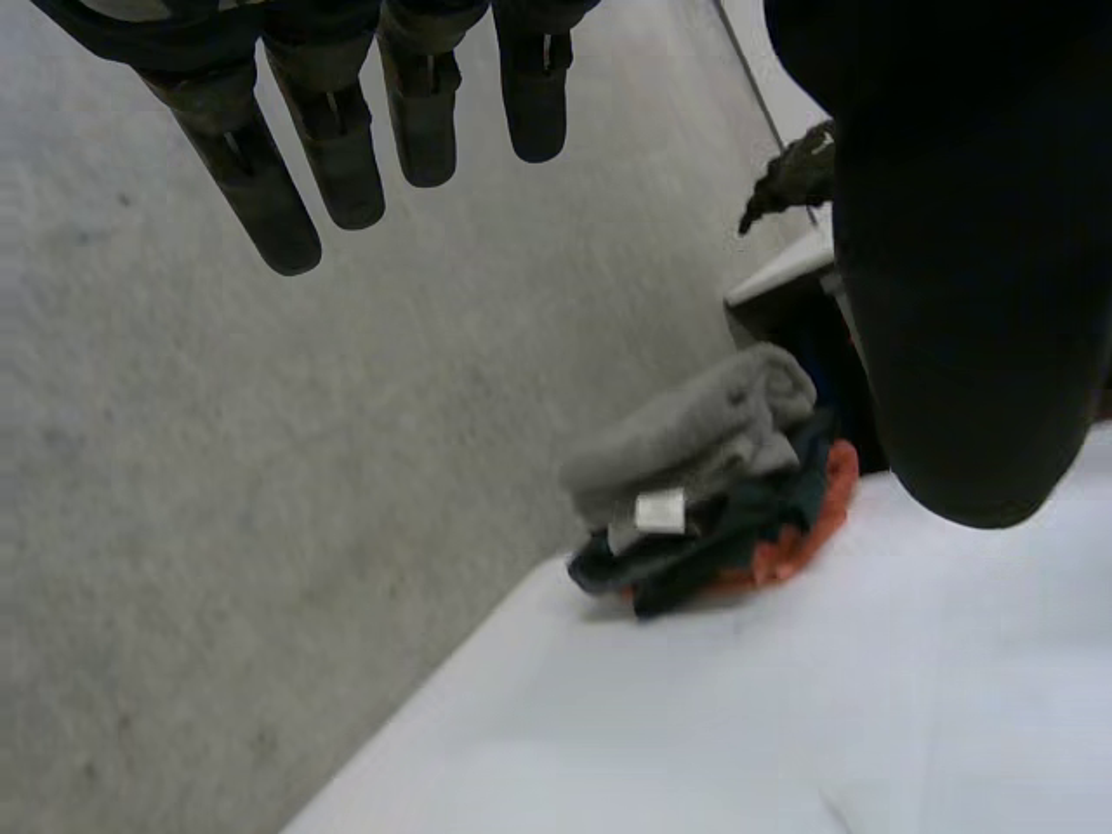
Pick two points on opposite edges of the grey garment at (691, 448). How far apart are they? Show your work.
True span: about 25.1 cm
Endpoints: (577, 511), (812, 383)
Span in the image = sqrt((812 - 577)^2 + (511 - 383)^2) = 268 px
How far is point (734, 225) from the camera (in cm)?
193.9
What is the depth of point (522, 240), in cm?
115.5
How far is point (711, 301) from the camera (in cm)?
167.2
